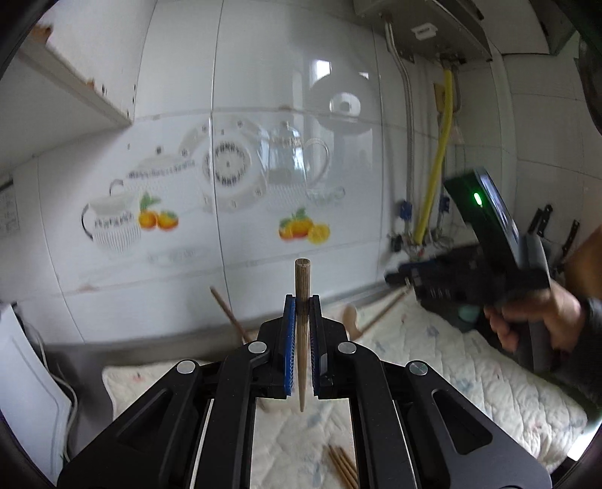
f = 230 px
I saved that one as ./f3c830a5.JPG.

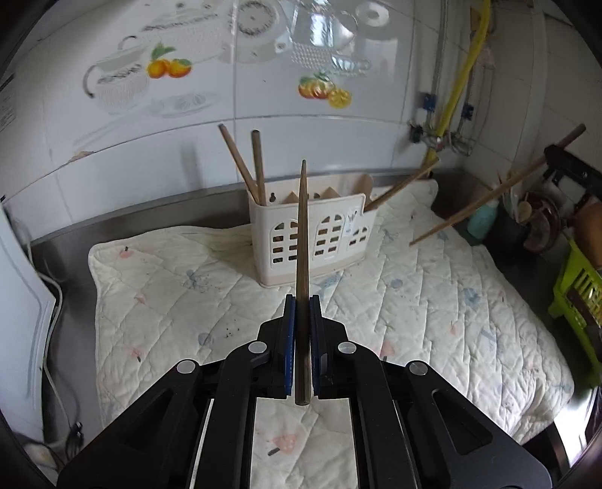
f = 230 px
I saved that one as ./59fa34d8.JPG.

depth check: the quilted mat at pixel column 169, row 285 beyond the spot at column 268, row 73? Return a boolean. True
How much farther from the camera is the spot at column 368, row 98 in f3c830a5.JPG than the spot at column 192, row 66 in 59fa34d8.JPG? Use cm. 17 centimeters.
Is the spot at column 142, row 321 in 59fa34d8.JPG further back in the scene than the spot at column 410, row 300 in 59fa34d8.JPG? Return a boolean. False
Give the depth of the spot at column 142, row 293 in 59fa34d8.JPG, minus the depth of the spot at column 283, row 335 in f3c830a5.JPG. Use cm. 22 centimeters.
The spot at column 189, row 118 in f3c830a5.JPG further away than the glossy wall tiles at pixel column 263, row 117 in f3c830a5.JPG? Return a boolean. False
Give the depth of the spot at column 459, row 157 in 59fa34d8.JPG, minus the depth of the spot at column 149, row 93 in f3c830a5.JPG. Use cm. 31 centimeters.
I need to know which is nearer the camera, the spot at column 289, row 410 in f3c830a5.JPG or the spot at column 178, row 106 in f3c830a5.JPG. The spot at column 178, row 106 in f3c830a5.JPG.
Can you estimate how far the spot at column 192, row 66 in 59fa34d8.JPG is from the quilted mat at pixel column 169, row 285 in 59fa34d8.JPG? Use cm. Around 33 centimeters.
